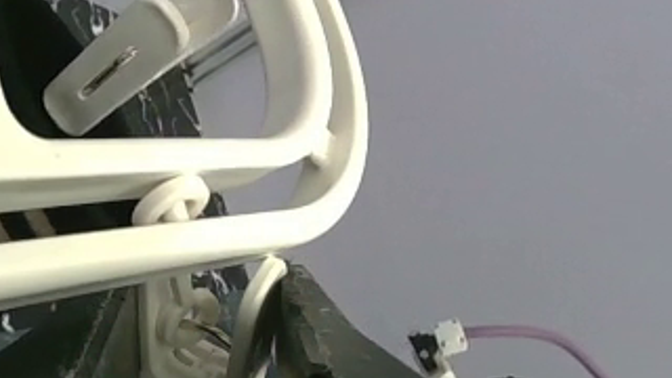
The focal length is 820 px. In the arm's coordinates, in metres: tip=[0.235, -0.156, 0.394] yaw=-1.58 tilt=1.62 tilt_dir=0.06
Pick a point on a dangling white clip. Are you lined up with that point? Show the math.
Dangling white clip: at (160, 30)
Where the gripper would land, going straight down: (211, 286)
Gap right in the picture ≈ -0.022 m
Gap up in the picture ≈ 0.051 m
Picture right, in the arm's axes = (cos(yaw), sin(yaw)) = (cos(-1.58), sin(-1.58)) = (-0.009, -1.000)
Picture up, in the arm's axes = (-sin(yaw), cos(yaw)) = (1.000, -0.009)
Move = gap right * picture right + gap up * picture up = -0.022 * (-0.009, -1.000) + 0.051 * (1.000, -0.009) = (0.051, 0.022) m
Goal = tip + move = (0.235, -0.156) + (0.051, 0.022) = (0.286, -0.134) m
Distance to move = sqrt(0.051^2 + 0.022^2) = 0.056 m
Lined up (within 0.02 m)? 0.056 >= 0.02, so no
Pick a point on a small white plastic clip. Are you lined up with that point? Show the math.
Small white plastic clip: at (202, 376)
Where the gripper would land, going straight down: (211, 286)
Gap right in the picture ≈ 0.000 m
Gap up in the picture ≈ -0.018 m
Picture right, in the arm's axes = (cos(yaw), sin(yaw)) = (cos(-1.58), sin(-1.58)) = (-0.009, -1.000)
Picture up, in the arm's axes = (-sin(yaw), cos(yaw)) = (1.000, -0.009)
Move = gap right * picture right + gap up * picture up = 0.000 * (-0.009, -1.000) + (-0.018) * (1.000, -0.009) = (-0.018, 0.000) m
Goal = tip + move = (0.235, -0.156) + (-0.018, 0.000) = (0.217, -0.156) m
Distance to move = sqrt((-0.018)^2 + 0.000^2) = 0.018 m
Lined up (within 0.02 m)? 0.018 < 0.02, so yes
